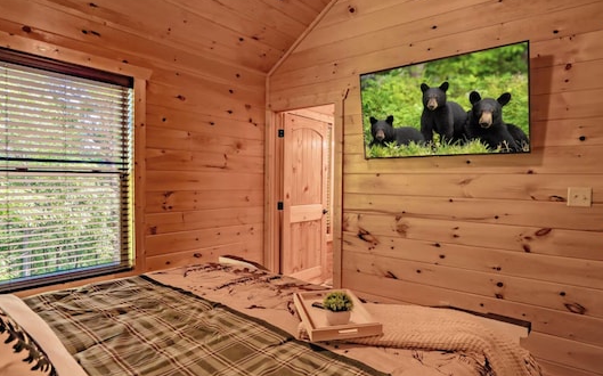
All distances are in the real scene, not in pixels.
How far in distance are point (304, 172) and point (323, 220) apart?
0.70 metres

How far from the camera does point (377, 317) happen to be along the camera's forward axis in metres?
1.40

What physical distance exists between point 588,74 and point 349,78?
5.73 ft

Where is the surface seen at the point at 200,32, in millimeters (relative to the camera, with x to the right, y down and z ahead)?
(-847, -1304, 3219)

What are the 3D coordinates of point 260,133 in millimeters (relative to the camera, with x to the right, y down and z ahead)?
(-430, -571, 3983)

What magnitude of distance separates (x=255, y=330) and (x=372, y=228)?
6.37 feet

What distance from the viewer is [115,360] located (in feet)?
3.77

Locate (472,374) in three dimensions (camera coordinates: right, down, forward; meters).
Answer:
(0.50, 0.54, 1.03)

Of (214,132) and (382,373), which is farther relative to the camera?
(214,132)

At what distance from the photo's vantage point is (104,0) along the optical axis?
8.65ft

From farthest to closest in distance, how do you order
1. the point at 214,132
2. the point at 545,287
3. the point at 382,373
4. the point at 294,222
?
the point at 294,222 → the point at 214,132 → the point at 545,287 → the point at 382,373

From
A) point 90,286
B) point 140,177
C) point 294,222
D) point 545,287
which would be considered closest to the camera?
point 90,286

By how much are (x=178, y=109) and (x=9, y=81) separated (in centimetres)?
114

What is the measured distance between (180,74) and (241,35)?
65 centimetres

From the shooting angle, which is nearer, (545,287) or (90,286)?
(90,286)

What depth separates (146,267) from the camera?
9.98 ft

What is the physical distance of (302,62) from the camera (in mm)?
3694

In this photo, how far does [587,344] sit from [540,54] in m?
1.82

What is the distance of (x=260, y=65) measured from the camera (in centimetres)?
387

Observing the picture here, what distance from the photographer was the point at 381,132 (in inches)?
117

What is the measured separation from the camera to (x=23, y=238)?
248 cm

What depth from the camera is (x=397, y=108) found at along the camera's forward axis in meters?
2.84

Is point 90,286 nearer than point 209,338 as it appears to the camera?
No
